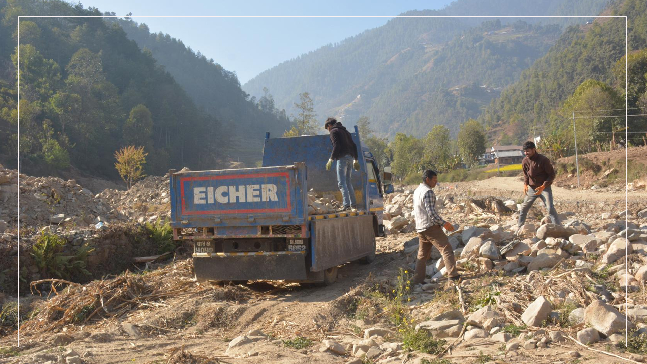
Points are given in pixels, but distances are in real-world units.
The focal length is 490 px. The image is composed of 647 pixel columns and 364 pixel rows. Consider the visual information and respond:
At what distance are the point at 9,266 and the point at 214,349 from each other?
5.75 m

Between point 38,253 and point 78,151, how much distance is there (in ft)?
155

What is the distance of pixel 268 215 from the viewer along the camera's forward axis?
22.3ft

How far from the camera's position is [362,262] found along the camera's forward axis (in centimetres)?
940

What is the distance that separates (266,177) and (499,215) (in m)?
9.76

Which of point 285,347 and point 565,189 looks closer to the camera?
point 285,347

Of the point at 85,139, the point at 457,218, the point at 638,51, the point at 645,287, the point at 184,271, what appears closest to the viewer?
the point at 645,287

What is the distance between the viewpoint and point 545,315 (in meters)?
4.99

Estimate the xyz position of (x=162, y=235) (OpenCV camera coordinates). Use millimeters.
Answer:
(-3867, 1286, 11812)

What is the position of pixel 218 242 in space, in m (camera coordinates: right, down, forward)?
(-1.55, 0.89, 7.25)

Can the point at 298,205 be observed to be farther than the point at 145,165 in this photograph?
No

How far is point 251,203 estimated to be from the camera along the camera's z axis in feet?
22.5

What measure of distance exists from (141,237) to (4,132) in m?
43.7

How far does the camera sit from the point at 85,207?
16.6m

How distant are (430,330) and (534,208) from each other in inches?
432

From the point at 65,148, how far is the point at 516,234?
49.1 metres

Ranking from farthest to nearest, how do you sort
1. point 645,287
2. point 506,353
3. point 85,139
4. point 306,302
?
1. point 85,139
2. point 306,302
3. point 645,287
4. point 506,353

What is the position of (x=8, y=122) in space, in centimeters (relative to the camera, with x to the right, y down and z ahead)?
(-3055, -580, 4759)

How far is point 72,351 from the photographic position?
4629 millimetres

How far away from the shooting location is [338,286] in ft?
25.4

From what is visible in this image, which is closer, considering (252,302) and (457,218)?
(252,302)

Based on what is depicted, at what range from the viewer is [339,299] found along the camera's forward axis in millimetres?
6562

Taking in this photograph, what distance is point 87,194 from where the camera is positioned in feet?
58.6
